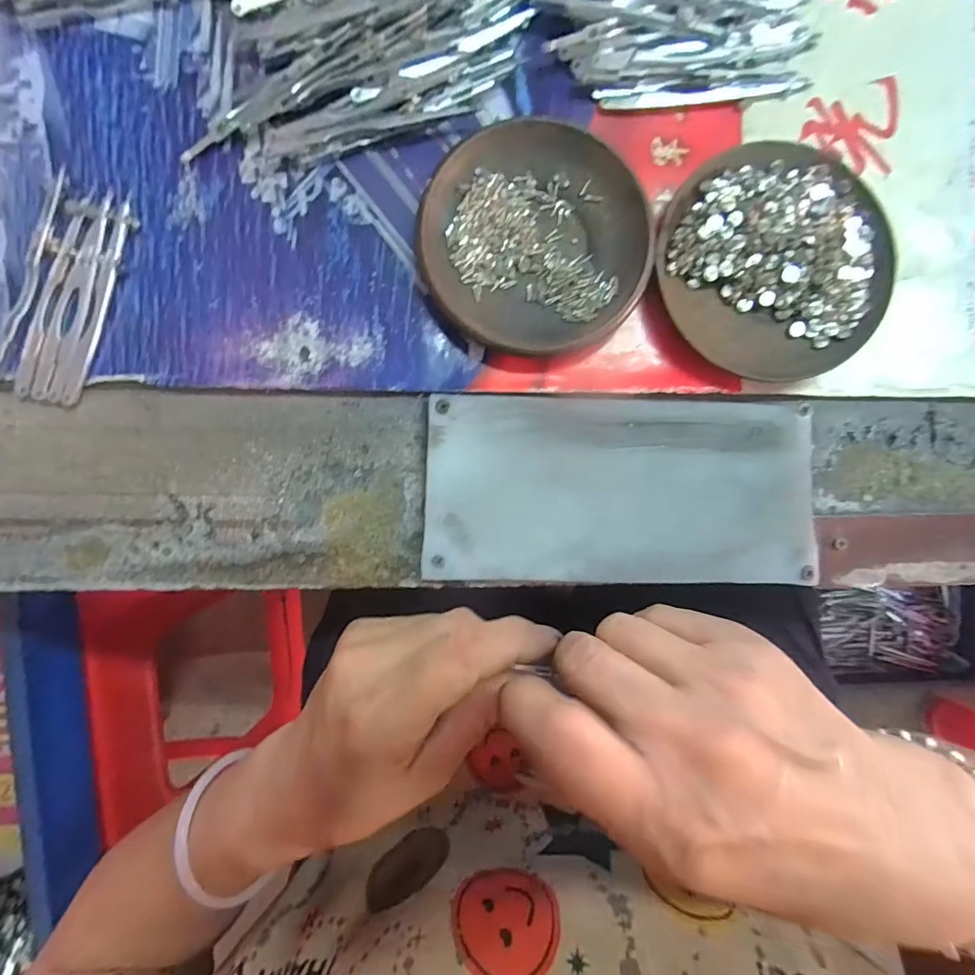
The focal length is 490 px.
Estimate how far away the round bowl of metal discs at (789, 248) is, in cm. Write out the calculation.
Endpoints: (775, 142), (775, 384)
Physical span ≈ 12.3 cm
Span in pixels = 384 - 142 = 242 px
Distance from the camera = focal length * physical span / span in pixels = 490 * 12.3 / 242 = 24.9 cm
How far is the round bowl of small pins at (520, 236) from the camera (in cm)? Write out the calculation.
Endpoints: (415, 236), (654, 236)
Physical span ≈ 12.0 cm
Span in pixels = 654 - 415 = 239 px
Distance from the camera = focal length * physical span / span in pixels = 490 * 12.0 / 239 = 24.6 cm
